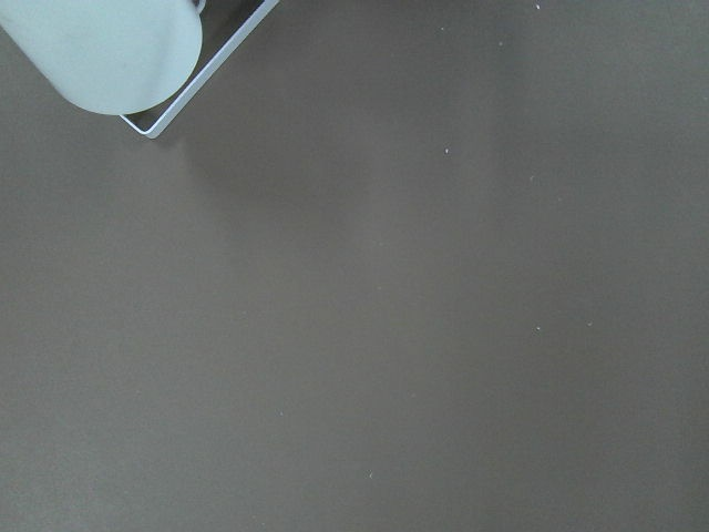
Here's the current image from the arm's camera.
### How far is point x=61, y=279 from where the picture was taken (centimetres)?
It's about 32.1 centimetres away.

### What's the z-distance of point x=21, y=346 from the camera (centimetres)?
Roughly 32.1 centimetres from the viewpoint.

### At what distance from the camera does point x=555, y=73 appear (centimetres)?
Around 33.6 centimetres.

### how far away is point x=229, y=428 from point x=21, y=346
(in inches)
~5.5 inches

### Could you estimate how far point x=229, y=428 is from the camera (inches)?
That's 13.2 inches.

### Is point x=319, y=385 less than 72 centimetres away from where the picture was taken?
yep

